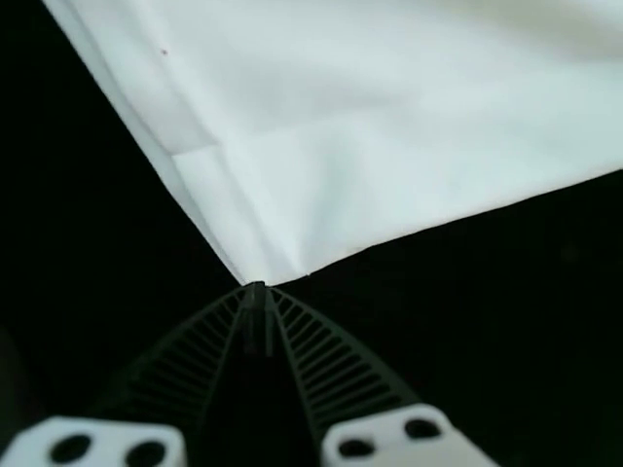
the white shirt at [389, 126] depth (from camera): 15.1 centimeters.
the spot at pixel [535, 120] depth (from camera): 15.2 centimeters.
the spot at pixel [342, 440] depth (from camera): 7.2 centimeters.
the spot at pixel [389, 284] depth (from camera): 16.8 centimeters.
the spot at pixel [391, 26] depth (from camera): 14.2 centimeters.
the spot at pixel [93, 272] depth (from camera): 16.6 centimeters.
